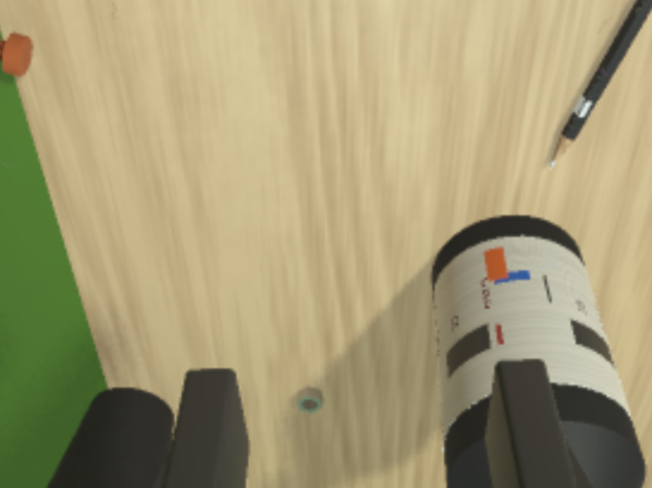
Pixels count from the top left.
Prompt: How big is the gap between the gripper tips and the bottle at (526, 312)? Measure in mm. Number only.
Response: 178

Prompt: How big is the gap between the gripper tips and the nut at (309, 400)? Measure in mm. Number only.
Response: 303

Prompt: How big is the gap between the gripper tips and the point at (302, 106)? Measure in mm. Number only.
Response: 200

